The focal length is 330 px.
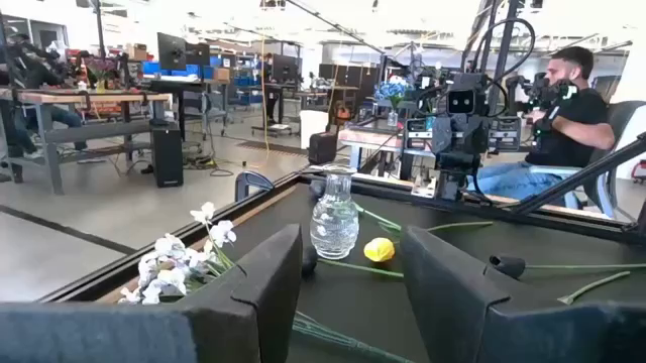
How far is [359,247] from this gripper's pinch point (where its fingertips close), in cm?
42.3

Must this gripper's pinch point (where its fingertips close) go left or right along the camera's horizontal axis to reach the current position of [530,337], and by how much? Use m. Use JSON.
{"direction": "right", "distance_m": 0.021}

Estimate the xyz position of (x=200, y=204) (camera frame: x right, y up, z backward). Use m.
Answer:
(-1.112, -0.177, -2.911)

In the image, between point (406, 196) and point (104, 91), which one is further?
point (104, 91)

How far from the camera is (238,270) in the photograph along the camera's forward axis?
0.072m

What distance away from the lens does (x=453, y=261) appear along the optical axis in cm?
7.6

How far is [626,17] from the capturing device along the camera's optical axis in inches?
127.86

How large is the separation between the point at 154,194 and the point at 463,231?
3.078 meters

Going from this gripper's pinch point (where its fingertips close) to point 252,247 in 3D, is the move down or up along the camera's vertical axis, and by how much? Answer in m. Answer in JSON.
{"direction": "down", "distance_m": 0.078}

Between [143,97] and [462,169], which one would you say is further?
[143,97]

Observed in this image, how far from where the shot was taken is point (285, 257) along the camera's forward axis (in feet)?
0.256

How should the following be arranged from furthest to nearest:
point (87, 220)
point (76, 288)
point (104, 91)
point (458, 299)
1. point (104, 91)
2. point (87, 220)
3. point (76, 288)
4. point (458, 299)

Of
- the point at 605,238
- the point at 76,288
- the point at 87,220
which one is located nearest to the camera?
the point at 76,288

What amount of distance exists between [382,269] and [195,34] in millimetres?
5237

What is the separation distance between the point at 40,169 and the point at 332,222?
360.0 centimetres

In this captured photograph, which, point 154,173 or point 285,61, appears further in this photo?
point 285,61

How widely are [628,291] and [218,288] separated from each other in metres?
0.596

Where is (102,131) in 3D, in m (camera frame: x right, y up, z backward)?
(-2.138, 0.507, -3.111)

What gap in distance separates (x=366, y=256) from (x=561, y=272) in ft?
0.953

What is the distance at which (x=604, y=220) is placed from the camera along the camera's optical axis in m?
0.662

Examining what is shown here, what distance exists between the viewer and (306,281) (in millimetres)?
422

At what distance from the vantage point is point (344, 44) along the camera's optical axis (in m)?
4.652

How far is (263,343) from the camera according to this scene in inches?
2.42

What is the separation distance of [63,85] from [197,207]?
5.588 ft

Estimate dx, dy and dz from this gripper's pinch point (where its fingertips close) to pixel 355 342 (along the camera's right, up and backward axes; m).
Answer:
(0.020, -0.139, -0.215)

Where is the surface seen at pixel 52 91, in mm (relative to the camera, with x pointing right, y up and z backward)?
(-2309, 791, -2743)

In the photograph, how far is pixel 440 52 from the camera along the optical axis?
4111 mm
